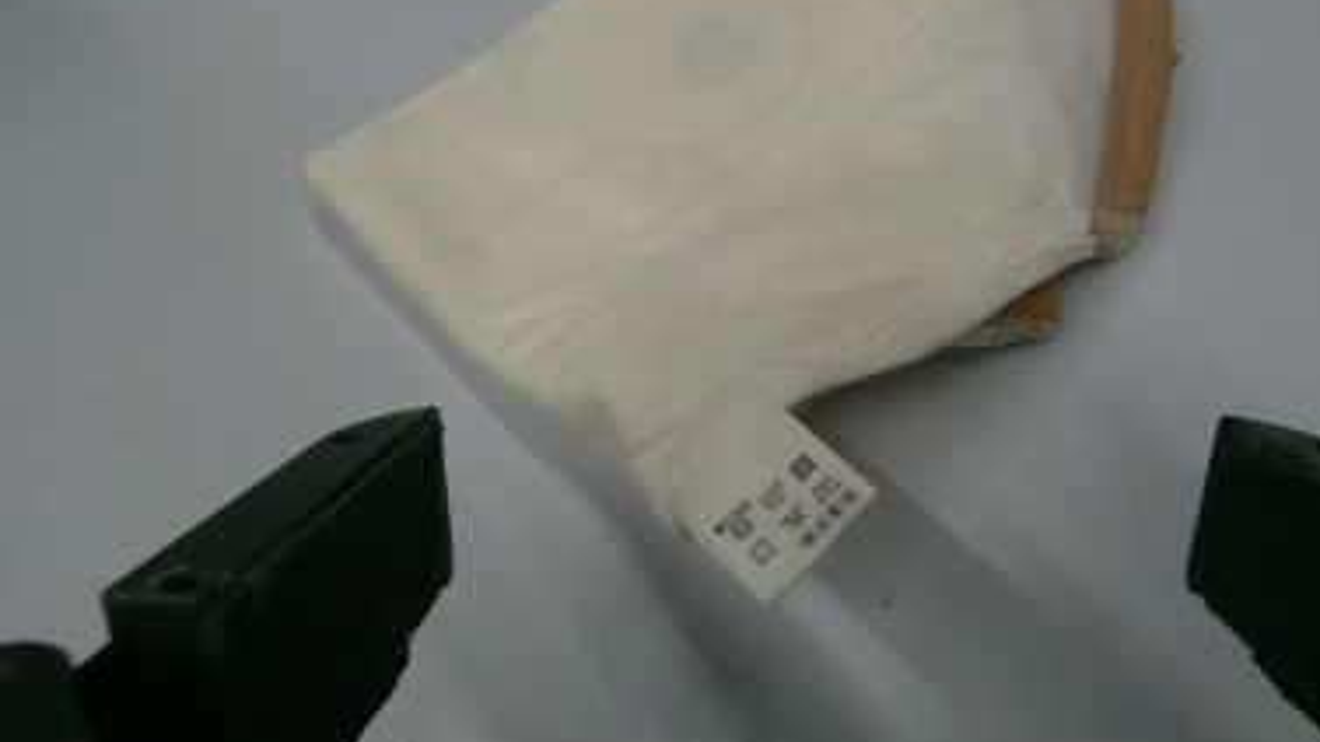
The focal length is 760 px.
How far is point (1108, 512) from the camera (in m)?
0.12
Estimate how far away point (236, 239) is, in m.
0.18
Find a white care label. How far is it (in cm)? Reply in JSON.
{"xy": [775, 495], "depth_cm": 9.4}
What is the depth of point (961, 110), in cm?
14.9
